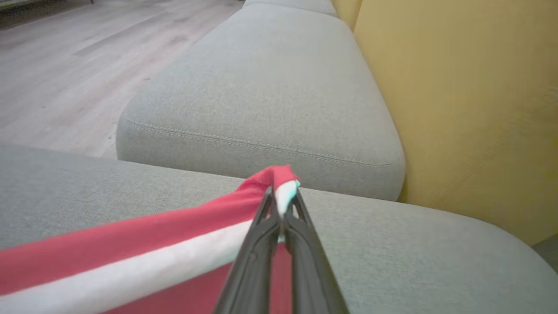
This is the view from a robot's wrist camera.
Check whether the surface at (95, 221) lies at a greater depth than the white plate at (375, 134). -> This image doesn't seem to have a white plate in it.
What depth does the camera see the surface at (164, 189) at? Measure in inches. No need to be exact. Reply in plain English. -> Somewhere near 9 inches.
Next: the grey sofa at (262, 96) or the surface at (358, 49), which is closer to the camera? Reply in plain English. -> The grey sofa at (262, 96) is nearer the lens.
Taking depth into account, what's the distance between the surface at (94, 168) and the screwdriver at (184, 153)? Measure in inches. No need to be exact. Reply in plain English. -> I can't find the screwdriver in this picture.
